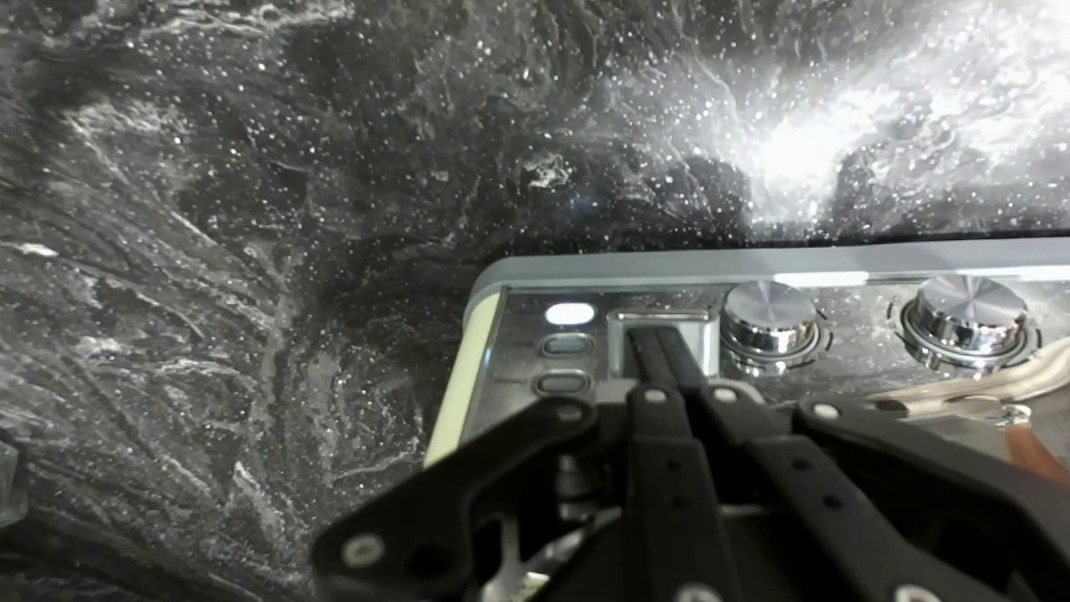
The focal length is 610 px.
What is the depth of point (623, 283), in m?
0.22
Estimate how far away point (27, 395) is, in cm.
34.8
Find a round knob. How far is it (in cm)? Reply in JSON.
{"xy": [769, 318], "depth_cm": 19.0}
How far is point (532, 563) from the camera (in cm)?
11.3
